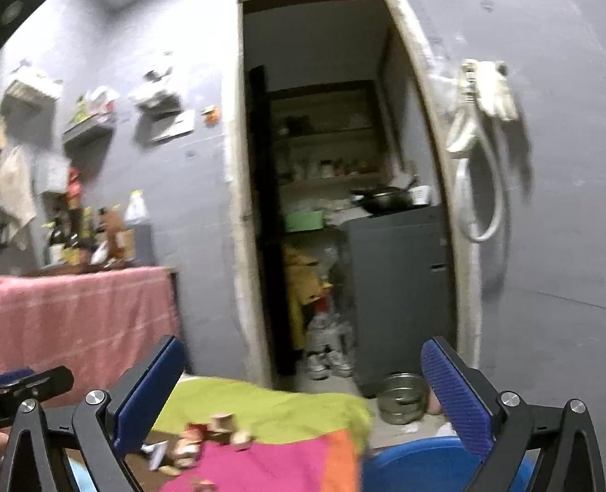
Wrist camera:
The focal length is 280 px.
the blue bucket at (412,486) distance to camera (cm): 32
point (429,159)-point (364,136) closer to camera: point (429,159)
depth reading for point (325,436) (cm): 27
Euclidean point (429,159)–the blue bucket at (412,486) (cm): 144
depth of point (509,258) (cm): 69
point (316,365) to point (217,109) dist (cm): 139
camera depth of point (370,290) (cm): 115
